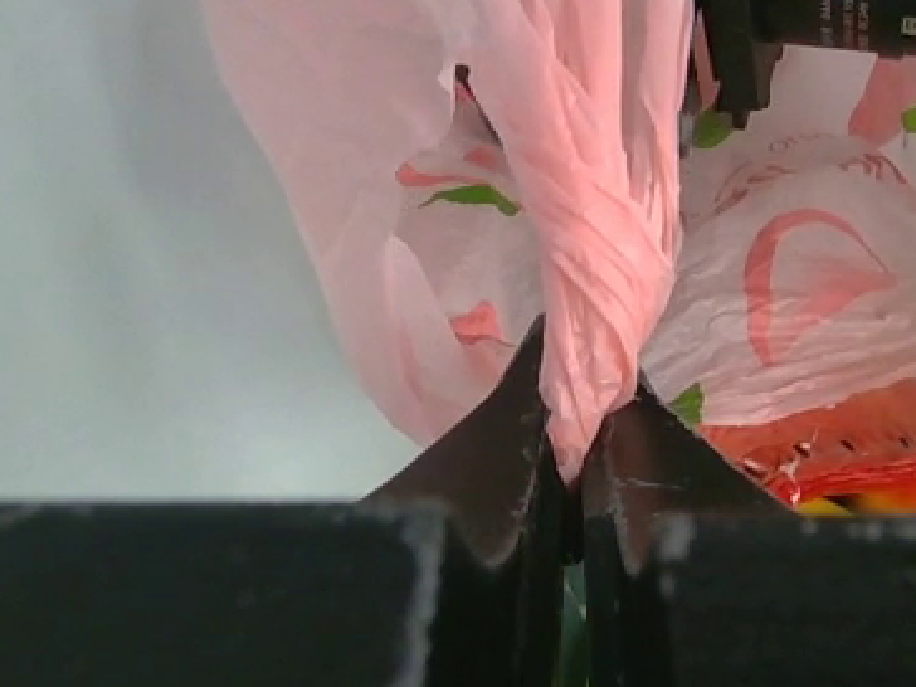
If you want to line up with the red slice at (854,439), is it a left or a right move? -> Right.
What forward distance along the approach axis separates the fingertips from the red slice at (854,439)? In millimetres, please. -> 59 mm.
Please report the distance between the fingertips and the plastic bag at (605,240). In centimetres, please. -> 3.6 cm.
